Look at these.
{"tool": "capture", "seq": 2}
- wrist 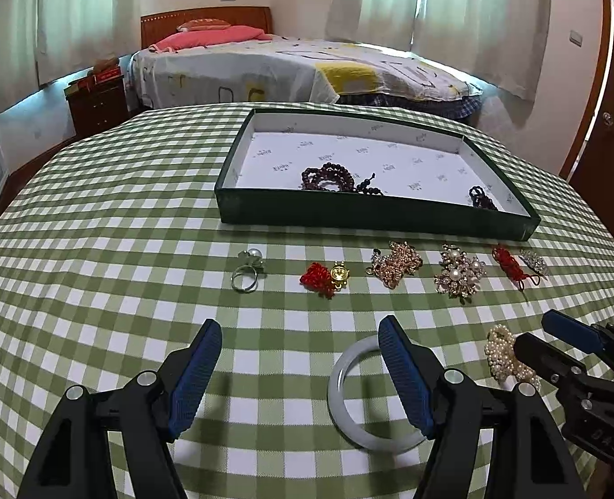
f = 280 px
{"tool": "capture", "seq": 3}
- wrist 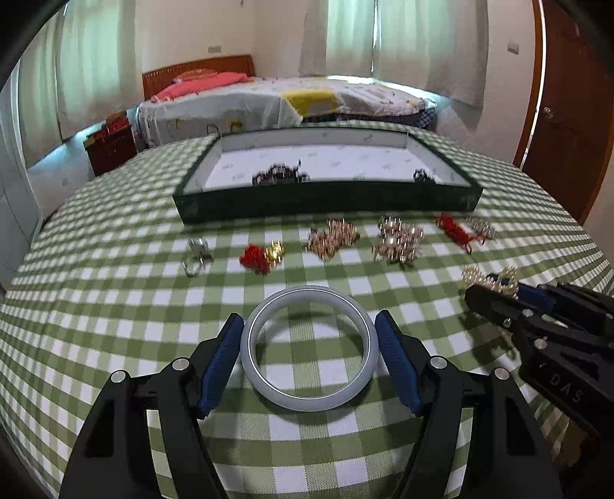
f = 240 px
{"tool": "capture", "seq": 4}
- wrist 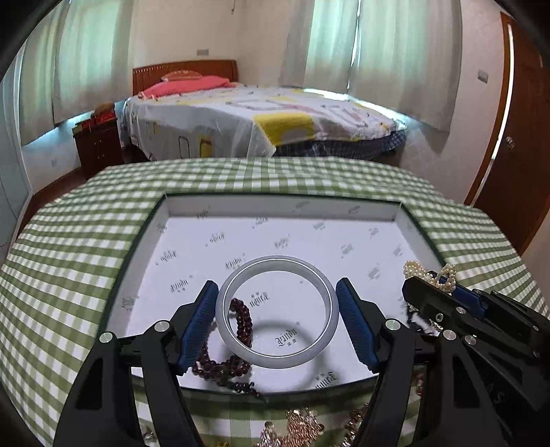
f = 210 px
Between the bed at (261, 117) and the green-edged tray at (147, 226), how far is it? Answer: 16 inches
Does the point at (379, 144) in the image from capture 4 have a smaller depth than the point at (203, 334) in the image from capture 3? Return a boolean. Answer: False
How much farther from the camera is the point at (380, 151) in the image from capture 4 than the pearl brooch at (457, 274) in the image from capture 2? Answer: 38 inches
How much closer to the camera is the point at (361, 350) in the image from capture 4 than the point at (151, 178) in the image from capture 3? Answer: 9 inches
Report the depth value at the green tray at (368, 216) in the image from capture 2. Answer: 8 inches
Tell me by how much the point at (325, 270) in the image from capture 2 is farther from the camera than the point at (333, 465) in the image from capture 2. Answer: 3 inches
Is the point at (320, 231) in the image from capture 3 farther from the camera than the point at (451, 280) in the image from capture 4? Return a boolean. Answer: True
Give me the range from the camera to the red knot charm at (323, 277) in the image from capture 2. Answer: 7 inches
